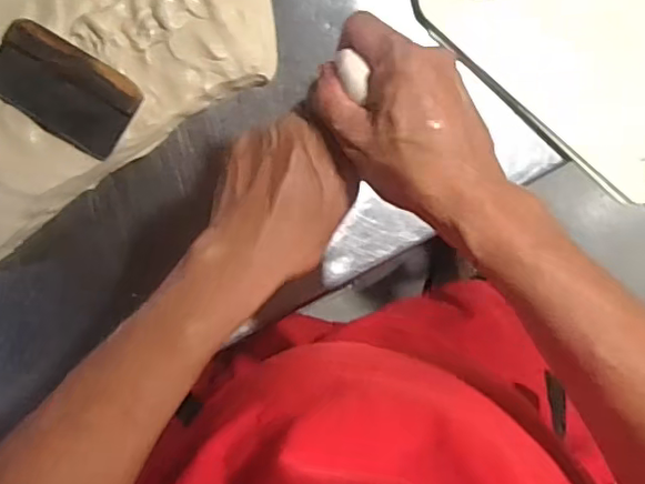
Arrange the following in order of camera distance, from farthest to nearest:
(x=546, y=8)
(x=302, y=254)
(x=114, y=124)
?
(x=546, y=8) > (x=114, y=124) > (x=302, y=254)

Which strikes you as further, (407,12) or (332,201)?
(407,12)

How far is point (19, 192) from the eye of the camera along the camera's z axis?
1.853 feet

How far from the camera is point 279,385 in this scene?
1.328ft

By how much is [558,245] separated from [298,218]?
0.142 meters

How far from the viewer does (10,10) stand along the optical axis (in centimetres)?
55.2

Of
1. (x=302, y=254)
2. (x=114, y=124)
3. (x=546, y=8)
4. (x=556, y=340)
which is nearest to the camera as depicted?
(x=556, y=340)

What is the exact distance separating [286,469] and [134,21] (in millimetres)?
437

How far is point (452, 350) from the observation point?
672 mm

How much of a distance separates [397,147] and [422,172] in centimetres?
1.9

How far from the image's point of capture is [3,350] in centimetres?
60.6

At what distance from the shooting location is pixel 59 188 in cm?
56.1

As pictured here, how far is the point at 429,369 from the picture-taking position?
16.24 inches

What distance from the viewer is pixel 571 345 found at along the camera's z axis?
1.128 ft

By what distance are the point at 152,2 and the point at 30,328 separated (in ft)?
1.136

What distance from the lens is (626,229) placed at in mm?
1567

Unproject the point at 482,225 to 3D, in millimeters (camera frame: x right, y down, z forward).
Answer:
(82, -11, 352)

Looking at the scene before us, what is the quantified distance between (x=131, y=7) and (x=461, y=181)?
38.4 cm

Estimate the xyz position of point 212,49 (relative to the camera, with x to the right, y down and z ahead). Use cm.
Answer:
(-10.6, -18.3, 56.6)

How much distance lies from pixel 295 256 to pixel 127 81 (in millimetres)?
281

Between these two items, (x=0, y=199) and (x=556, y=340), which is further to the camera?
(x=0, y=199)

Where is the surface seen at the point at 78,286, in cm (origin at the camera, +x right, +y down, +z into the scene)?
(-24.8, 4.4, 61.2)

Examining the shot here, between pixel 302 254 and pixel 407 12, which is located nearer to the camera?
pixel 302 254
